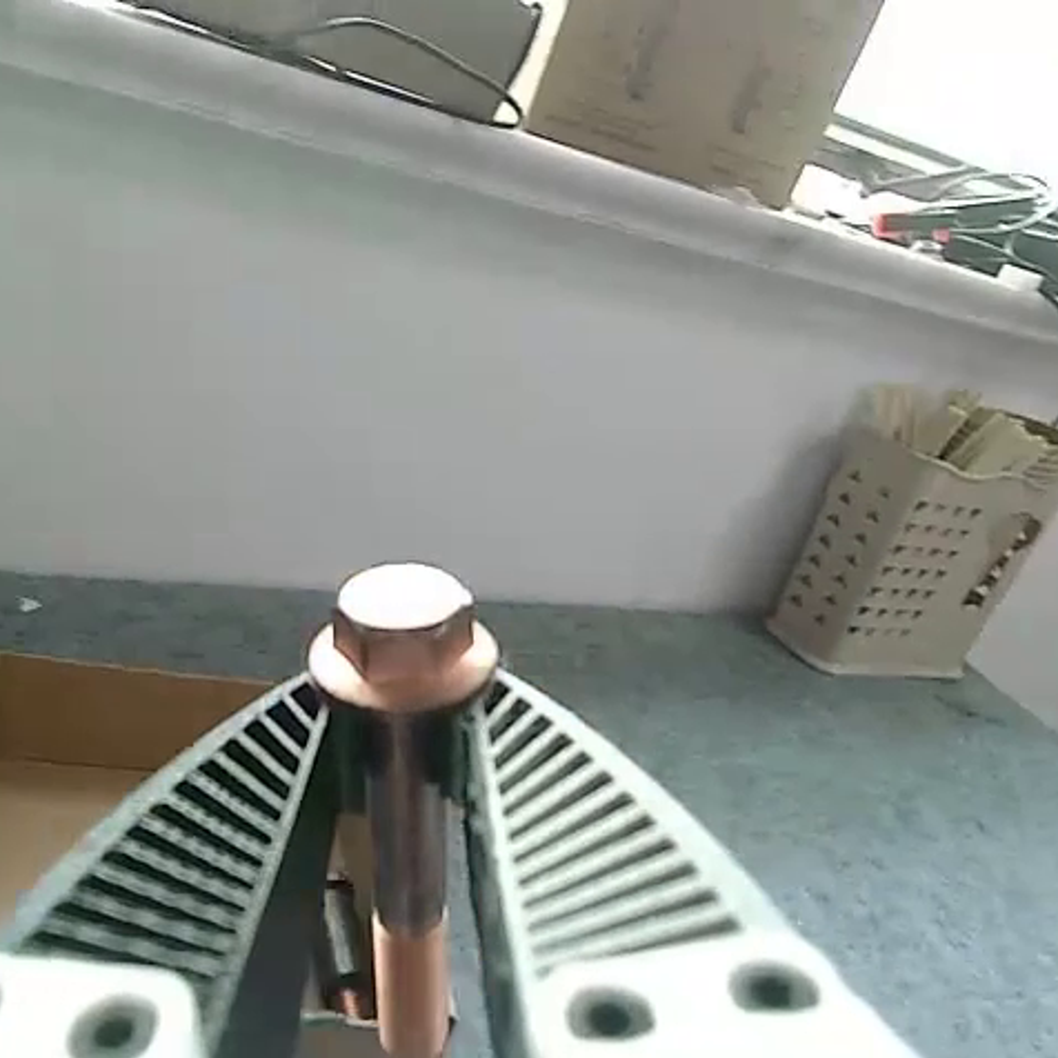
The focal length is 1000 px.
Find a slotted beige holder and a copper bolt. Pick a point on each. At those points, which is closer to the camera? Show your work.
Slotted beige holder: pixel (914, 545), depth ≈ 60.8 cm
Copper bolt: pixel (405, 759), depth ≈ 11.8 cm
Comparison: 11.8 < 60.8
Closer to the camera: copper bolt
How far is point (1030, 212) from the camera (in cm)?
63.4
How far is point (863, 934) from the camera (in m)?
0.438
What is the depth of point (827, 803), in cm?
52.5
